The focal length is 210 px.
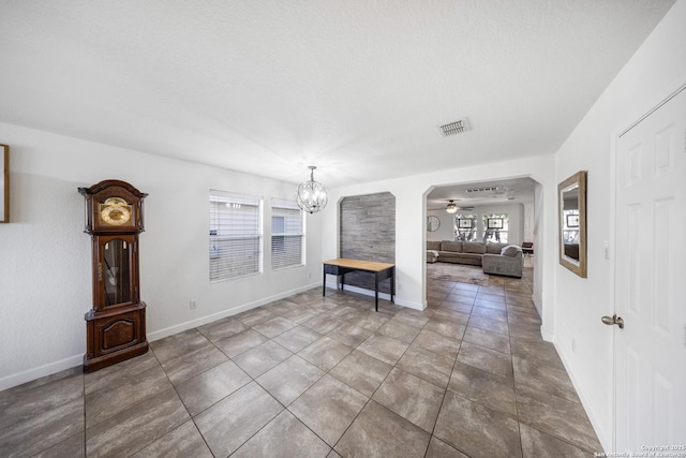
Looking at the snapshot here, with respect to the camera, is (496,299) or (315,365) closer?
(315,365)

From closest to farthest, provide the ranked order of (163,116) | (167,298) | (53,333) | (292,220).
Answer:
(163,116), (53,333), (167,298), (292,220)

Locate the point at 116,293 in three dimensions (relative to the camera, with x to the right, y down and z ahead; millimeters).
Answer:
(-2601, 738, 2455)

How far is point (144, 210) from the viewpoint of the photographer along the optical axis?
270 centimetres

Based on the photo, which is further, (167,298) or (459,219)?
(459,219)

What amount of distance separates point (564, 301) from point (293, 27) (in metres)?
3.54

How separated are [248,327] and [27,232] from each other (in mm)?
2457

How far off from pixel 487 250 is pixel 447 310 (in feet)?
17.3

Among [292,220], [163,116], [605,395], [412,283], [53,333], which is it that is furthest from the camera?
[292,220]

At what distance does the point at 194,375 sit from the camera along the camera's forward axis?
2.16 m

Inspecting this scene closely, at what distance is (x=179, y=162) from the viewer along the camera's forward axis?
3.02m

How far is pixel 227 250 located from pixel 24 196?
6.72 ft

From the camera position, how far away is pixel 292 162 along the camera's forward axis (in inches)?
122

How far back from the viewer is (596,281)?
1574 millimetres

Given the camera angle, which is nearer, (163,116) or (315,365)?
(163,116)

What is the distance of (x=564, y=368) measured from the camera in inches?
88.4

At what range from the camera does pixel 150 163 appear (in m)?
2.77

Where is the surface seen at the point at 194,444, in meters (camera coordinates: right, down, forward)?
(-1.02, 1.49, 1.48)

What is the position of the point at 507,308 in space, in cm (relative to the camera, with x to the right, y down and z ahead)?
(299, 144, 389)

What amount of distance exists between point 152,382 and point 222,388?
71cm

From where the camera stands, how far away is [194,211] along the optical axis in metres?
3.18

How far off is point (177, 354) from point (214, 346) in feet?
1.24

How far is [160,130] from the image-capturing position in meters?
2.11
